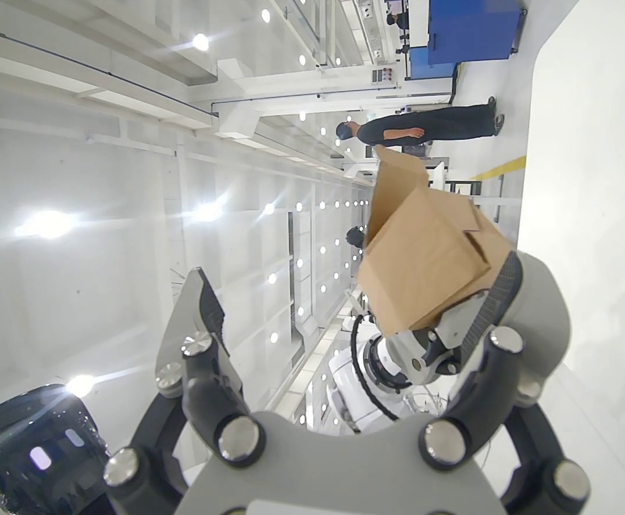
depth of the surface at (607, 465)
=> 0.28 m
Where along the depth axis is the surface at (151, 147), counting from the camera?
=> 4.27 m
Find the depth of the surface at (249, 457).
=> 0.06 m
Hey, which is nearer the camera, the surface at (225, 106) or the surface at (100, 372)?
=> The surface at (100, 372)
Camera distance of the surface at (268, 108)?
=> 4.91 m
